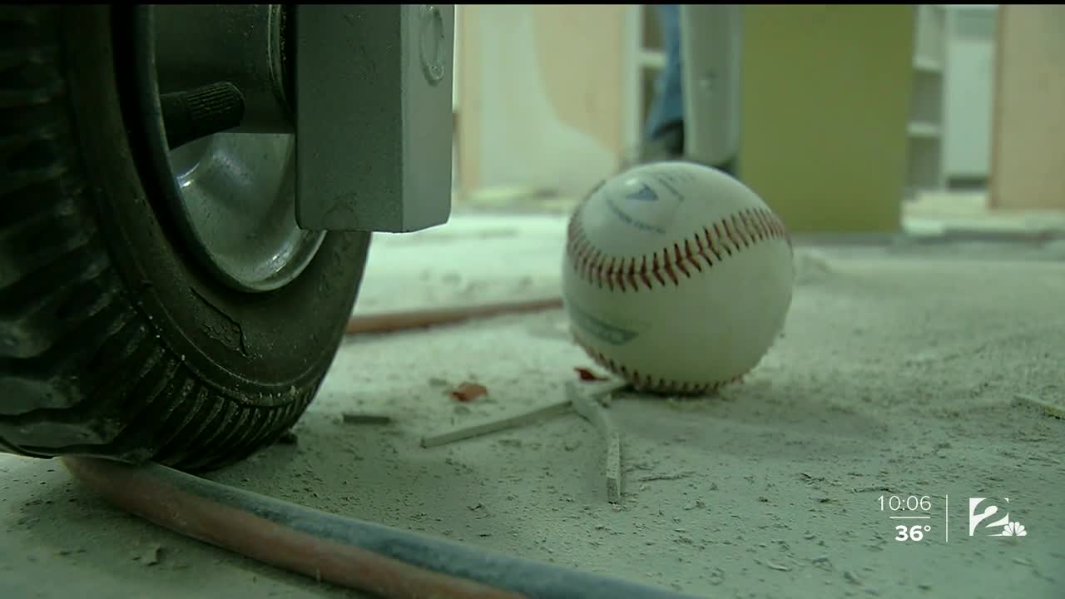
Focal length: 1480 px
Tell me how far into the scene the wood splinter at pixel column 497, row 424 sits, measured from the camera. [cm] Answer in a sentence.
The image puts the wood splinter at pixel column 497, row 424 at a depth of 44.2 centimeters.
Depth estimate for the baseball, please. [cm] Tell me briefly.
The baseball sits 45.0 centimeters from the camera.
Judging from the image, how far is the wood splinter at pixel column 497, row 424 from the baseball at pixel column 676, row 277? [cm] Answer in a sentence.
A string stretched from the wood splinter at pixel column 497, row 424 to the baseball at pixel column 676, row 277 would measure 7.0 centimeters.
